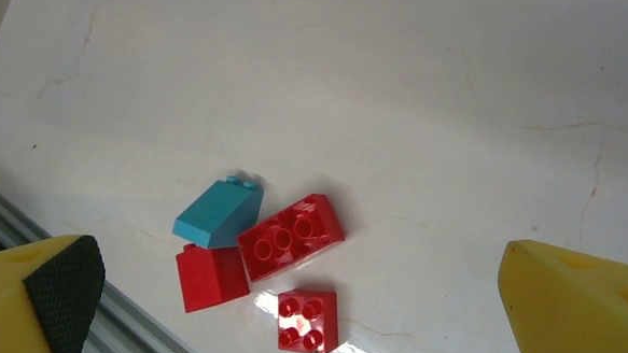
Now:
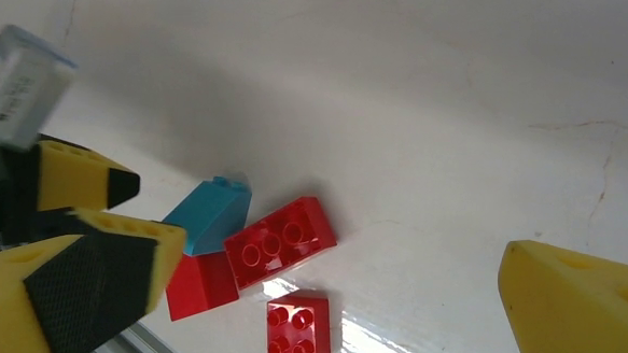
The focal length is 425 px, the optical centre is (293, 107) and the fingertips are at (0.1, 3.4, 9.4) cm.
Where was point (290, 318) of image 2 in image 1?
[300, 308]
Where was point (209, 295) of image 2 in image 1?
[222, 288]
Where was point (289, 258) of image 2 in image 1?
[299, 252]
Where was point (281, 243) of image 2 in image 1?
[292, 238]
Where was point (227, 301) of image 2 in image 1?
[240, 295]
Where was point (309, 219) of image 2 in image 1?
[319, 215]
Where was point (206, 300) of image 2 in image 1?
[219, 293]
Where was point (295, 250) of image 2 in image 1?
[305, 245]
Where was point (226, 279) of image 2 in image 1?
[239, 273]
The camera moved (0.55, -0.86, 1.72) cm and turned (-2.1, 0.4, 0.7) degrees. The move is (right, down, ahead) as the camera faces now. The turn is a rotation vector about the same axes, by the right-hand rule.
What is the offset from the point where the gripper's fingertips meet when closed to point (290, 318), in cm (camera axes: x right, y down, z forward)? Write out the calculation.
In image 1: (300, 308)
Lens distortion: small
Corrected for the turn = (300, 308) rotated by (2.1, -0.4, -0.7) degrees = (299, 289)
Disparity in y = 289 − 318 = -29 px
Pixels from centre = 289 − 107 = 182 px
Depth = (focal length × move down − pixels from centre × move ahead) / disparity = (425 × (-0.86) − 182 × 1.72) / (-29) = (-365.5 − 313.04) / (-29) = -678.54 / (-29) = 23.4 cm
Right of the camera = (x − centre x) × depth / focal length = (290 − 293) × 23.4 / 425 = -0.2 cm
Down from the camera = (y − centre y) × depth / focal length = (318 − 107) × 23.4 / 425 = 11.6 cm
Offset = (right, down, depth) − fingertips = (-0.2, 11.6, 23.4) − (0.1, 3.4, 9.4) = (-0.3, 8.2, 14.0) cm
Between the fingers? no
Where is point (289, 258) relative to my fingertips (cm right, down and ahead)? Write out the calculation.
In image 1: (299, 252)
Lens distortion: small
Corrected for the turn = (299, 252) rotated by (2.1, -0.4, -0.7) degrees = (298, 235)
Disparity in y = 235 − 258 = -23 px
Pixels from centre = 235 − 107 = 128 px
Depth = (focal length × move down − pixels from centre × move ahead) / disparity = (425 × (-0.86) − 128 × 1.72) / (-23) = (-365.5 − 220.16) / (-23) = -585.66 / (-23) = 25.5 cm
Right of the camera = (x − centre x) × depth / focal length = (289 − 293) × 25.5 / 425 = -0.2 cm
Down from the camera = (y − centre y) × depth / focal length = (258 − 107) × 25.5 / 425 = 9.1 cm
Offset = (right, down, depth) − fingertips = (-0.2, 9.1, 25.5) − (0.1, 3.4, 9.4) = (-0.3, 5.7, 16.1) cm
Between the fingers? no
